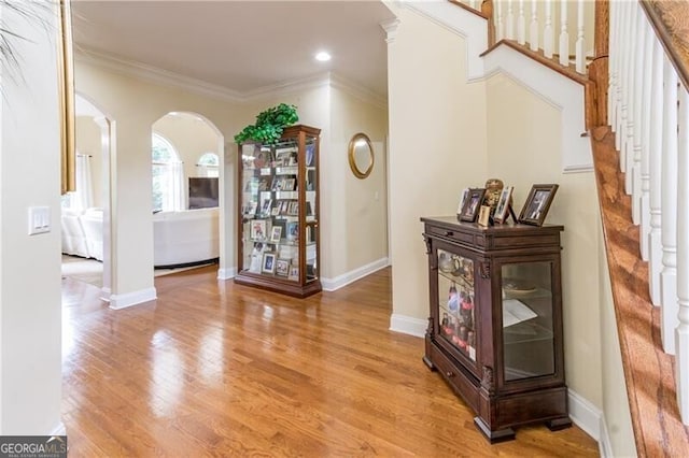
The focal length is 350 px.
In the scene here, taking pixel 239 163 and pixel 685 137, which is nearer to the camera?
pixel 685 137

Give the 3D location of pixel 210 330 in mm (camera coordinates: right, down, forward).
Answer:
(-1138, 864, 2984)

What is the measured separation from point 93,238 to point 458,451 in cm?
659

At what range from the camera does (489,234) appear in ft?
5.43

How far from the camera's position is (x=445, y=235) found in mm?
2055

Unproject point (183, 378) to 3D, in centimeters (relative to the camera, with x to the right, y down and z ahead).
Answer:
(-101, 94, 220)

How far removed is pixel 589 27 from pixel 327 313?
3238mm

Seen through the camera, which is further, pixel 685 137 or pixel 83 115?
pixel 83 115

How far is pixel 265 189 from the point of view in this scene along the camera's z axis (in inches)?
179

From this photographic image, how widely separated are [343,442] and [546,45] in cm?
245

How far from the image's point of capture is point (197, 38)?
3.15 metres

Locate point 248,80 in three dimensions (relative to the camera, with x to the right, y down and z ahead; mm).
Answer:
(-1169, -1809, 4266)

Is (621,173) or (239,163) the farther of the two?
(239,163)

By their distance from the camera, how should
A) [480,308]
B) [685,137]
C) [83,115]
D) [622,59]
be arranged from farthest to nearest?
[83,115], [480,308], [622,59], [685,137]

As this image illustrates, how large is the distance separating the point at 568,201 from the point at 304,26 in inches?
97.3

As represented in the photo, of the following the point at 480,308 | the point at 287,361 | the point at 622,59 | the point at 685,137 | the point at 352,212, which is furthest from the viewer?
the point at 352,212

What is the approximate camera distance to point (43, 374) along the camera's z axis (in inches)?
61.2

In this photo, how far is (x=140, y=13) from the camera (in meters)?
2.73

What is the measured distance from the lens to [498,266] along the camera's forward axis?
1.68 meters

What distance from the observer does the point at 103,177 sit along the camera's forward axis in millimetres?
3793

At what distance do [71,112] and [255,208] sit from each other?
117 inches

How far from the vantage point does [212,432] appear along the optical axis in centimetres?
170

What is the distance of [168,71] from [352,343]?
3.57 m
